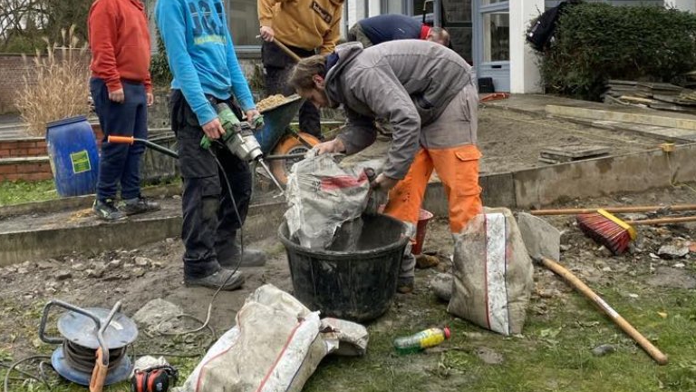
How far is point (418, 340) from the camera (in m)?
3.102
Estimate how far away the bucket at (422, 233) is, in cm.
413.7
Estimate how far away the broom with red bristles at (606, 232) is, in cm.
435.2
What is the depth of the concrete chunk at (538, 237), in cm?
409.8
